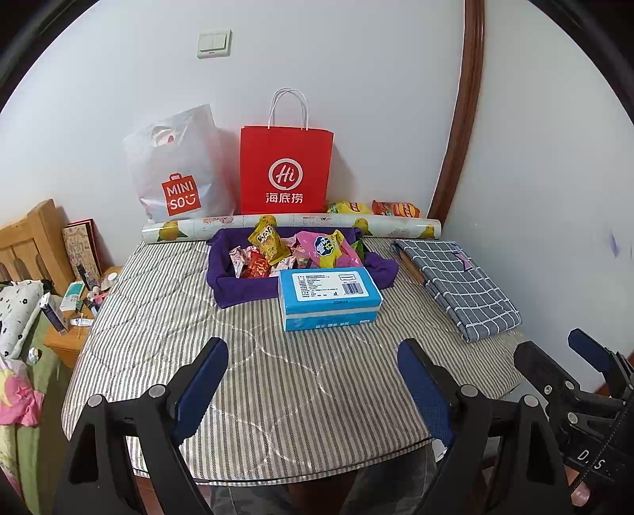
quick check: the purple fabric basket at pixel [238, 285] or the folded checked cloth at pixel [456, 277] closer to cam?

the purple fabric basket

Which is the more distant of the red paper bag at pixel [285, 170] and the blue tissue box at pixel [329, 297]?

the red paper bag

Which one is closer to the lens, the spot at [343, 166] or the patterned roll at pixel [294, 221], in this image?

the patterned roll at pixel [294, 221]

Where along the depth axis is the white Miniso bag at pixel [178, 174], counting from the camera, in metres?

0.471 m

